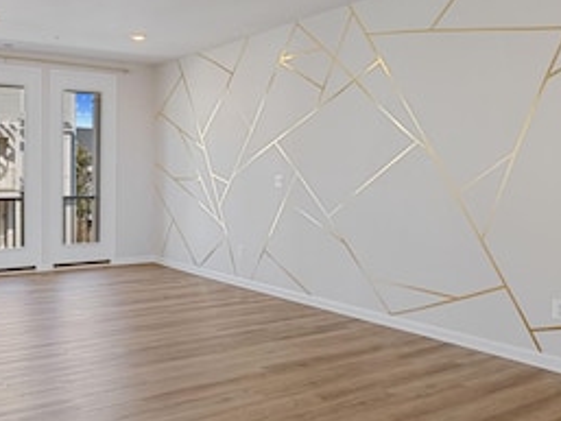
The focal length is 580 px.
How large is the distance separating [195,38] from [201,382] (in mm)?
4274

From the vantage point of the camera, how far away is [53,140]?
278 inches

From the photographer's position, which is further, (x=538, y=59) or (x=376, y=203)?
(x=376, y=203)

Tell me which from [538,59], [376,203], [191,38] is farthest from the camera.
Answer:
[191,38]

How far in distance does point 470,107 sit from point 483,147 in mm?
308

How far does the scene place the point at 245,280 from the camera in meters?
6.66

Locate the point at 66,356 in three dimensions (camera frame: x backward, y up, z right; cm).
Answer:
(-375, -101, -148)

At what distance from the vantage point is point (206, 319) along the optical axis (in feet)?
16.6

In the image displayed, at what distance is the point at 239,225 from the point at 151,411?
3850 mm

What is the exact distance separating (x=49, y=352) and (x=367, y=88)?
3422 mm

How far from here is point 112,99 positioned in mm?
7614

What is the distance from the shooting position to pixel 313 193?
580 centimetres

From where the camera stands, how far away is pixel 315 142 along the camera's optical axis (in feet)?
18.9

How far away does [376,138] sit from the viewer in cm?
524

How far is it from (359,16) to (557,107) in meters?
1.86

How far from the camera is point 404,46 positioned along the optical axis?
5.00 meters

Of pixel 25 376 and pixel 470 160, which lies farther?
pixel 470 160

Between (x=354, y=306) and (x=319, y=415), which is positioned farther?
(x=354, y=306)

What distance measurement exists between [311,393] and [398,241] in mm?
1976

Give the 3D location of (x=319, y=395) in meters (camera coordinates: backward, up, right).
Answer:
(-3.45, -1.06, 0.18)

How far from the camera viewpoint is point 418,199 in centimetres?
496

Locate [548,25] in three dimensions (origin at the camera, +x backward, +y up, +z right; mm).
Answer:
(-4254, 1201, 1647)

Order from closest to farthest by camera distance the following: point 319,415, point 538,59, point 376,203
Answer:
1. point 319,415
2. point 538,59
3. point 376,203
